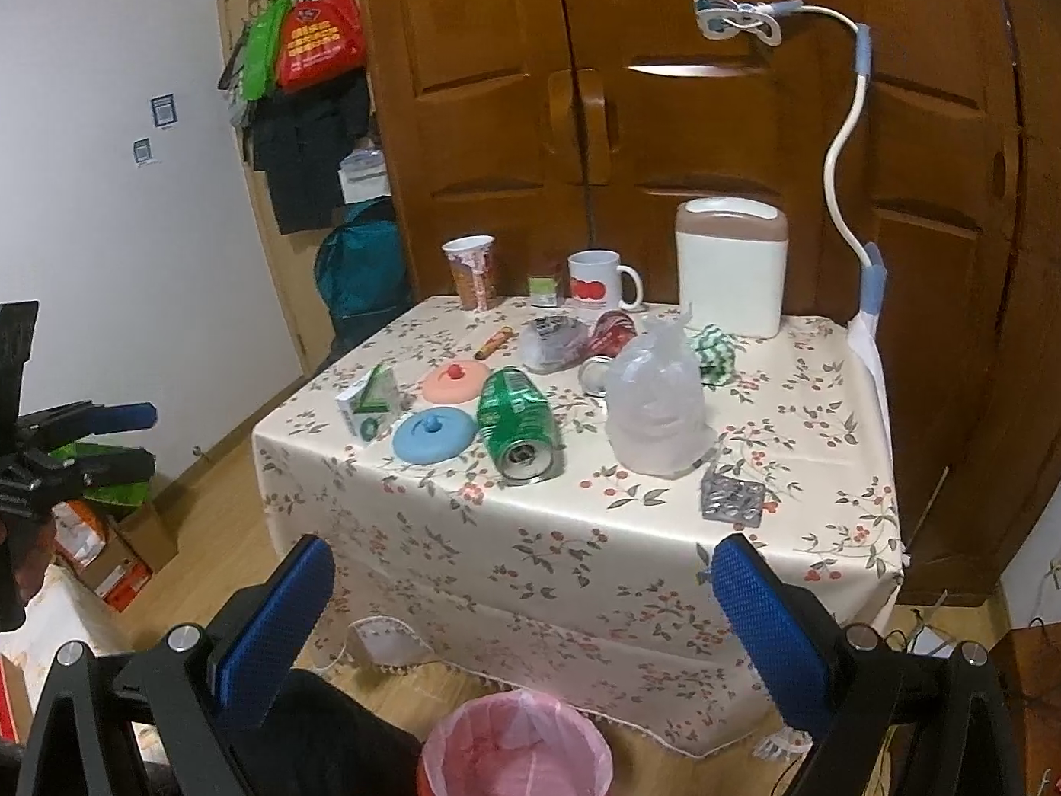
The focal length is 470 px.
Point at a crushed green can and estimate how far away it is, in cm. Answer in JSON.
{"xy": [518, 426], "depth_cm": 44.3}
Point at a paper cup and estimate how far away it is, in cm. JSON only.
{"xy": [471, 271], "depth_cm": 78.1}
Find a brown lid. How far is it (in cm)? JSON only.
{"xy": [733, 227], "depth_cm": 55.3}
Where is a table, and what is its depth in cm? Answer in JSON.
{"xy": [677, 551], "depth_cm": 36.5}
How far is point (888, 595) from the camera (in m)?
0.286
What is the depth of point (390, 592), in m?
0.677
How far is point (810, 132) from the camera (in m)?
0.510
